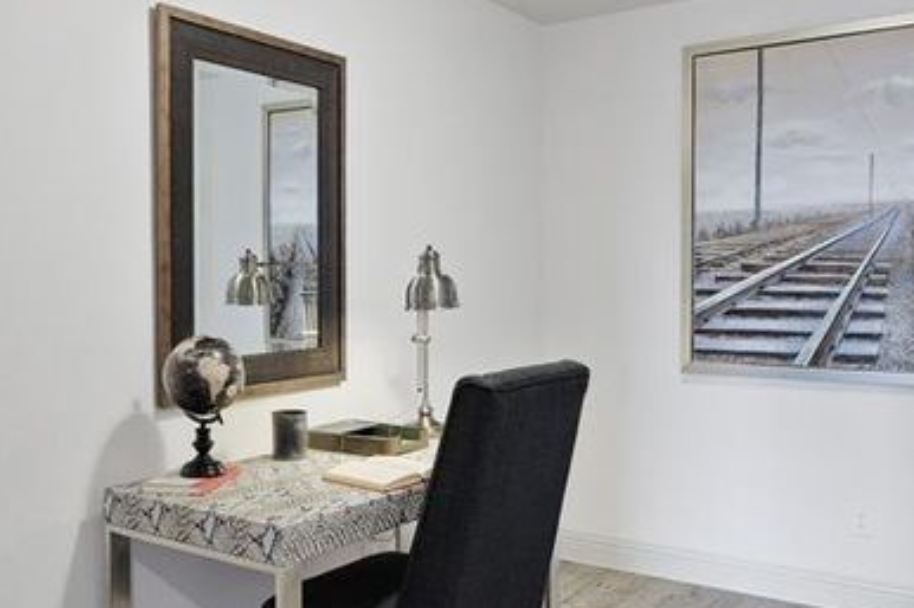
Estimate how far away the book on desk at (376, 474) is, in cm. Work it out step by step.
Edge pixels: (324, 476), (427, 473)
Actual size ≈ 26.0 cm
Size in the image = √((427 - 324)² + (476 - 473)²) = 103 px
Focal length ≈ 980 px
Distance from the camera = focal length · actual size / size in the image = 980 · 26.0 / 103 = 247.4 cm
